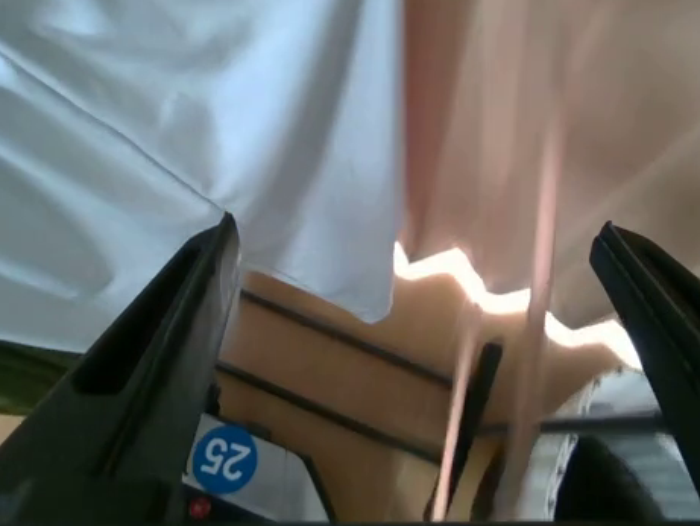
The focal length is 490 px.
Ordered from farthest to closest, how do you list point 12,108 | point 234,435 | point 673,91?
point 234,435, point 673,91, point 12,108

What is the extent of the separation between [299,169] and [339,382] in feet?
2.197

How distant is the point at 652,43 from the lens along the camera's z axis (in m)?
0.403

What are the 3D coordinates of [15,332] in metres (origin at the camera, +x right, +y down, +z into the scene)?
(-0.302, 0.063, 0.467)

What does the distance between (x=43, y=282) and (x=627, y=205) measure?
2.224 ft

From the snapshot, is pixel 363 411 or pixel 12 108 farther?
pixel 363 411

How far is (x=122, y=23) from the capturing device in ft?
0.852

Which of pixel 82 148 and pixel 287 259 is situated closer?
pixel 82 148

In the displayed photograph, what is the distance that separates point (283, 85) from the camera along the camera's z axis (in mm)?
323

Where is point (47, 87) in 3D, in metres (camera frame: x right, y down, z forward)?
(-0.167, -0.097, 0.283)

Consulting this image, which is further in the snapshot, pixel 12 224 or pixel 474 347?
pixel 474 347

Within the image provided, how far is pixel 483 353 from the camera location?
1.023 m

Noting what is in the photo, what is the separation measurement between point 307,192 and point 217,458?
1.769ft

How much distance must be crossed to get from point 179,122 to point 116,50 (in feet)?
0.236

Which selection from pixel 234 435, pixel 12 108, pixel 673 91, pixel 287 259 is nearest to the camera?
pixel 12 108

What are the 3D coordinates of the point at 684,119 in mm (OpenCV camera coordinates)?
(337, -145, 472)

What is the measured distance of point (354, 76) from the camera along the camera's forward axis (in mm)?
334

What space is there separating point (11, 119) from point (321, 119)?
0.190 metres

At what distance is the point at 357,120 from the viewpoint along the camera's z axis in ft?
1.240

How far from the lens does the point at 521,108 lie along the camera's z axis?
0.546 m

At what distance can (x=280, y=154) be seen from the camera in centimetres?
38.7

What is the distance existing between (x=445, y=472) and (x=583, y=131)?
713mm

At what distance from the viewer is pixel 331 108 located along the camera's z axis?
36.2 cm
